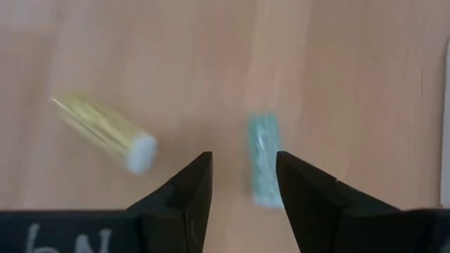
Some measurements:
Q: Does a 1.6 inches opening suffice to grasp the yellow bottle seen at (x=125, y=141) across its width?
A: yes
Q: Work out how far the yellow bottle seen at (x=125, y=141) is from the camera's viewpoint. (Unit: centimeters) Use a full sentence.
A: Looking through the camera, the yellow bottle seen at (x=125, y=141) is about 16 centimeters away.
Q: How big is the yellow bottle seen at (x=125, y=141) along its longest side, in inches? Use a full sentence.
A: The length of the yellow bottle seen at (x=125, y=141) is about 3 inches.
